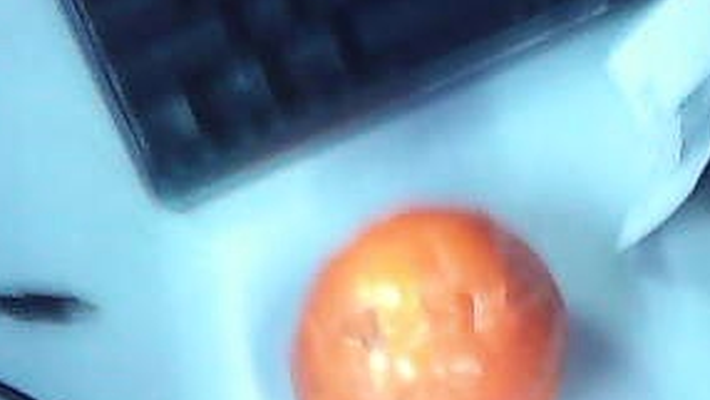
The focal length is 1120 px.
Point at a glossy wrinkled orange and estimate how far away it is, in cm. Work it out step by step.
Pixel: (435, 316)
Edges: (304, 316), (565, 320)
Size in pixels = √((565 - 304)² + (320 - 316)²) = 261 px
Real size ≈ 6.9 cm
Distance = focal length × real size / size in pixels = 1120 × 6.9 / 261 = 29.6 cm
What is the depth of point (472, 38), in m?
0.36
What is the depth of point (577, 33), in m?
0.39
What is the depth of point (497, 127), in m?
0.38
